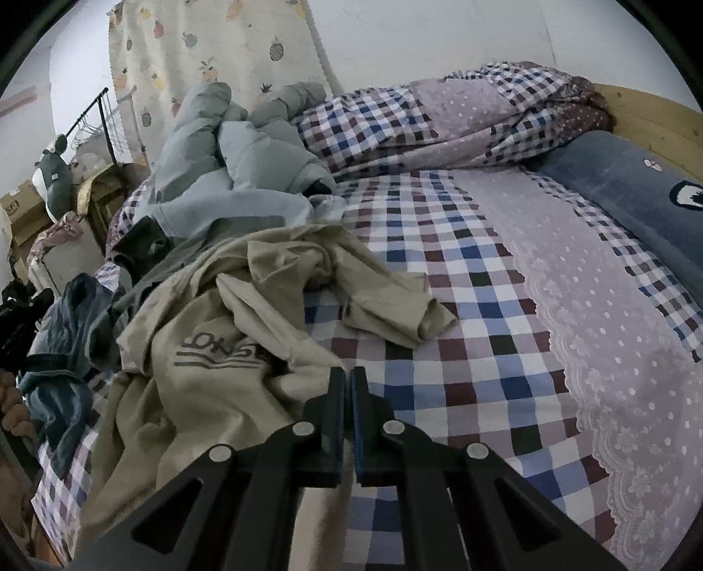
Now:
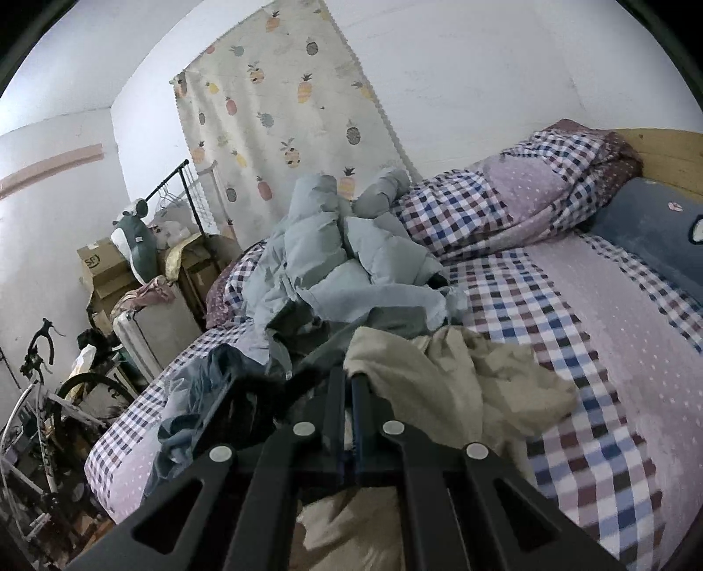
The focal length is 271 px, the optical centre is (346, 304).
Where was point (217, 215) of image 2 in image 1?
[132, 142]
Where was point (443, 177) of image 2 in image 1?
[365, 91]
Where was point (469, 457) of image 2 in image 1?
on the gripper
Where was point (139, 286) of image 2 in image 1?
[50, 225]
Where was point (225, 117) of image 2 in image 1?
[151, 41]
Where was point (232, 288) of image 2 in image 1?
[125, 215]
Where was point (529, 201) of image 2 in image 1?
[462, 118]
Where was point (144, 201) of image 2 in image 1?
[64, 136]
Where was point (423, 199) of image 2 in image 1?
[329, 107]
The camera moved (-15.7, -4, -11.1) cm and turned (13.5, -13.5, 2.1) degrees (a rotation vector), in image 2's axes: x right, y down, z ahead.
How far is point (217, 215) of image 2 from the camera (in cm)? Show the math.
In image 1: (132, 142)
Lens distortion: too large to triangulate
Depth ≈ 152.0 cm
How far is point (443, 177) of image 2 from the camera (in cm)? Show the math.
In image 1: (365, 91)
Lens distortion: too large to triangulate
Depth ≈ 86.9 cm
